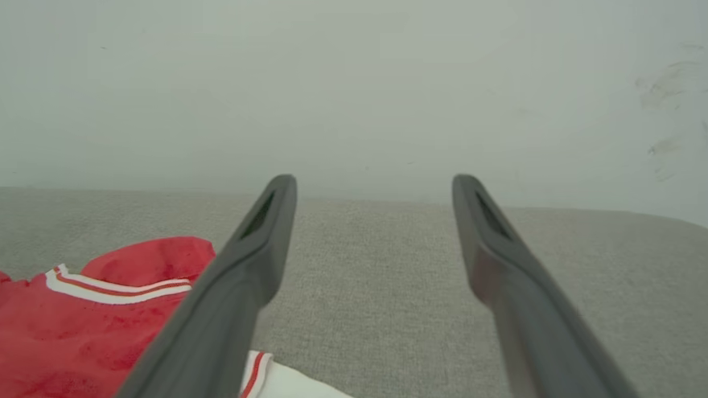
By how much does the camera's distance to the surface at (516, 104) exceed its distance to the surface at (332, 233)? [mm] A rough figure will do. Number only.
Answer: 167
i need the depth for the surface at (697, 174)
[mm] A rough figure will do. Number only.
Answer: 567
From where this photo was taken, how far away is the surface at (42, 165)? [mm] A rough figure will do. Number only.
Answer: 737
Work out how far the surface at (43, 211) is from the camera's viewpoint. [mm] A rough figure will do. Number only.
Answer: 459
How far does the surface at (18, 213) lie from the point of view of this shot? [mm] A rough figure will do. Number only.
Answer: 454
How far from the camera would you say the surface at (519, 265) is? [mm] A rough figure will do. Number only.
Answer: 76
